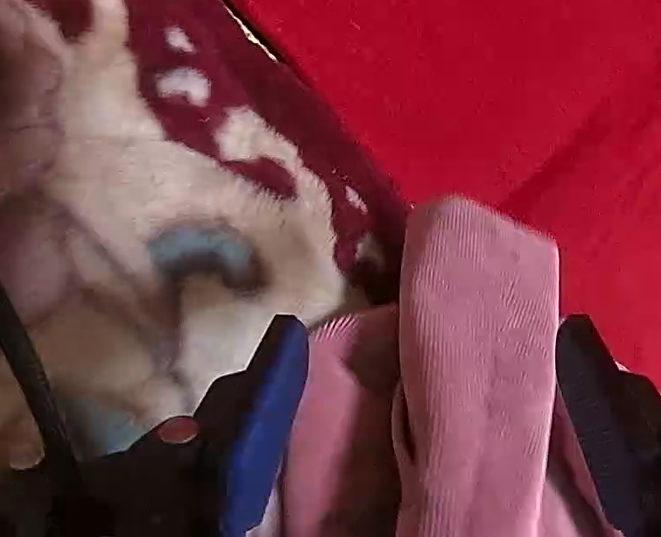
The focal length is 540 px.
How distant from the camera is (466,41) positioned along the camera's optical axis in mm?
281

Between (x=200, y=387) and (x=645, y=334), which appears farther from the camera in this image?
(x=645, y=334)

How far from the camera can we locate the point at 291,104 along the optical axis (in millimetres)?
235

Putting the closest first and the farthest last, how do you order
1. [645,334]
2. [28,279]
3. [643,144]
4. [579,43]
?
[28,279] < [579,43] < [643,144] < [645,334]

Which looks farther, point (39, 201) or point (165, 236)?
point (165, 236)

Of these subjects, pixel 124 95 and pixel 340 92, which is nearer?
pixel 124 95

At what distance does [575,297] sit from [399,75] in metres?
0.24

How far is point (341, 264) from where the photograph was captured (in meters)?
0.23

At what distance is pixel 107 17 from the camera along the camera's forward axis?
0.17 m

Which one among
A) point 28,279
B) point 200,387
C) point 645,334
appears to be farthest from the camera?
point 645,334

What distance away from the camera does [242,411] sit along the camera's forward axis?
0.09 metres

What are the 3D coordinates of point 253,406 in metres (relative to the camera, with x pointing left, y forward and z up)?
(0.014, 0.095, -0.025)

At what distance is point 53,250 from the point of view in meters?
0.14

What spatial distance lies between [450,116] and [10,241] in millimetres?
249

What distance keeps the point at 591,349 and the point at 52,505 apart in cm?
10.2

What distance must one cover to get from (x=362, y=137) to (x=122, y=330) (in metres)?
0.19

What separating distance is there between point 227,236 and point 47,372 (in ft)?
0.26

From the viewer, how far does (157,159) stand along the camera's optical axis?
0.17m

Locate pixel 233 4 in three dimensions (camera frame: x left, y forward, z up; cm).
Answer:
(5.1, 23.2, 12.2)

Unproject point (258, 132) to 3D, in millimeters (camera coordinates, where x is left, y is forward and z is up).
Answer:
(30, 213, 54)

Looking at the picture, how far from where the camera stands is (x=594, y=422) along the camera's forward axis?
0.09 metres

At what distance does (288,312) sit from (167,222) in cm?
5.5

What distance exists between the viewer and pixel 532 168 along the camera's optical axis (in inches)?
13.18
